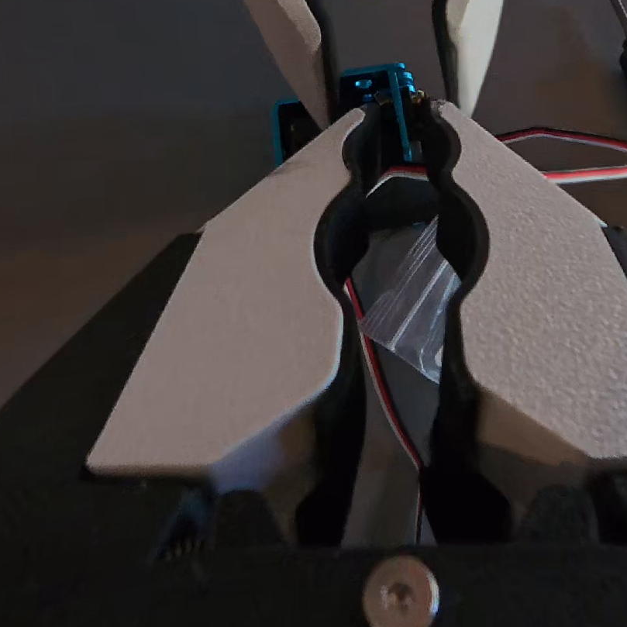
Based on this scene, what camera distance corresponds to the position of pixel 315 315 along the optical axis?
0.084 metres

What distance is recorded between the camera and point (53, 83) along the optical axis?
0.218 m

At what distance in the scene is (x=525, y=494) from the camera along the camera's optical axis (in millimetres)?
75

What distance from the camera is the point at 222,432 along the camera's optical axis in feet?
0.243

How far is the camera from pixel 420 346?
6.12 inches

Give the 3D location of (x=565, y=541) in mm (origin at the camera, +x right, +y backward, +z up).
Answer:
(24, -60, -20)

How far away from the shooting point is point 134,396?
7.9cm

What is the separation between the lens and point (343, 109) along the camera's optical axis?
5.62 inches

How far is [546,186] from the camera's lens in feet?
0.322

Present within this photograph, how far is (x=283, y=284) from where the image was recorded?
8.9 cm
